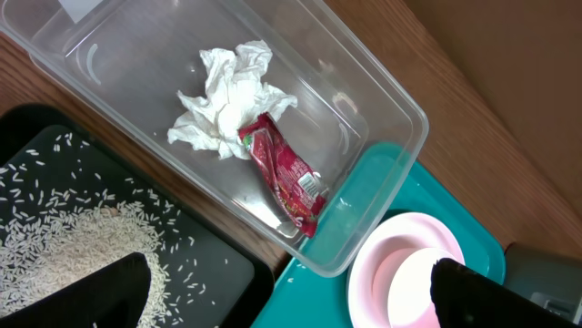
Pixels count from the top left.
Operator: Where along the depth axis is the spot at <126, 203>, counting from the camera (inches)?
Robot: 11.1
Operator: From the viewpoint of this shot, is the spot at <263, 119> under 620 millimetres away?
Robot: yes
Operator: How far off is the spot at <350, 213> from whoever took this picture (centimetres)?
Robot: 36.3
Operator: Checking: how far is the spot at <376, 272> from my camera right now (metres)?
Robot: 0.356
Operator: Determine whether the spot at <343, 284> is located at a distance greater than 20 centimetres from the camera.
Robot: yes
